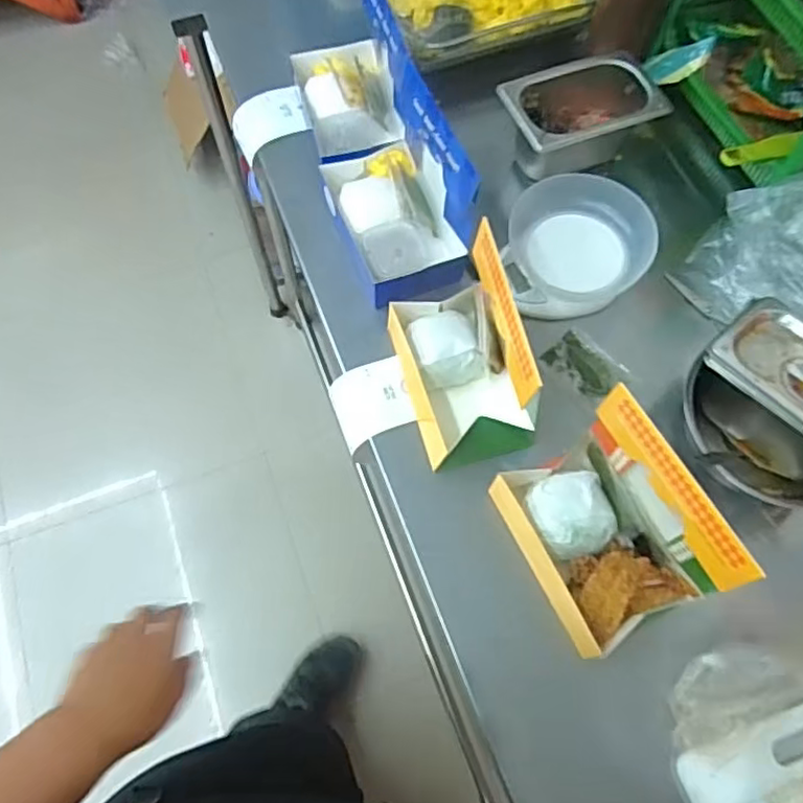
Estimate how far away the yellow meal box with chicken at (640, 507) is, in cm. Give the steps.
Opposite edges: (616, 385), (760, 578)
Real size ≈ 20.7 cm
Apparent size = √((760 − 616)² + (578 − 385)²) = 241 px
Focal length ≈ 650 px
Depth = focal length × real size ÷ apparent size = 650 × 20.7 ÷ 241 = 55.8 cm
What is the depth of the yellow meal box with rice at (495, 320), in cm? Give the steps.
Opposite edges: (471, 251), (531, 440)
Real size ≈ 19.2 cm
Apparent size = √((531 − 471)² + (440 − 251)²) = 198 px
Depth = focal length × real size ÷ apparent size = 650 × 19.2 ÷ 198 = 63.0 cm
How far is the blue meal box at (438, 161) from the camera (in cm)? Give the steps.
Opposite edges: (400, 48), (384, 307)
Real size ≈ 27.9 cm
Apparent size = √((400 − 384)² + (307 − 48)²) = 259 px
Depth = focal length × real size ÷ apparent size = 650 × 27.9 ÷ 259 = 70.0 cm
